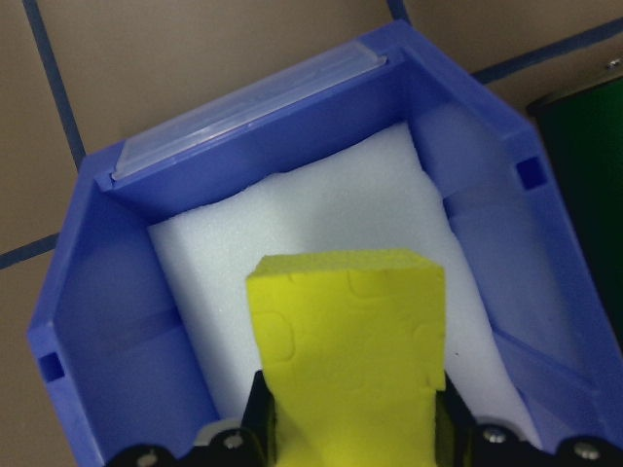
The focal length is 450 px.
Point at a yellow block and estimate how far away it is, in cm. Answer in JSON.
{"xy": [348, 323], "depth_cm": 13.0}
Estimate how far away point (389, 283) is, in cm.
12.7
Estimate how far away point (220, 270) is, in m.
0.28
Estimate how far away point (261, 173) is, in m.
0.27
